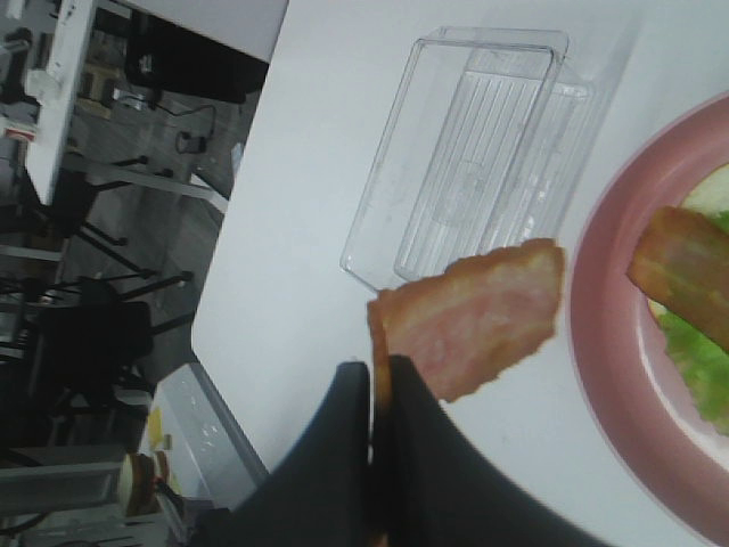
Say the depth of the point at (573, 491).
32 centimetres
which one is more distant the point at (296, 80) or the point at (349, 144)
The point at (296, 80)
Is the point at (186, 275) located more distant from the camera compared to the point at (246, 84)?
Yes
Range to the point at (186, 323)?
244 centimetres
Depth of the point at (96, 429) from the viewer?
314 centimetres
If you measured straight from the point at (246, 84) to the point at (349, 144) with a ruler, what would you get?
103 centimetres
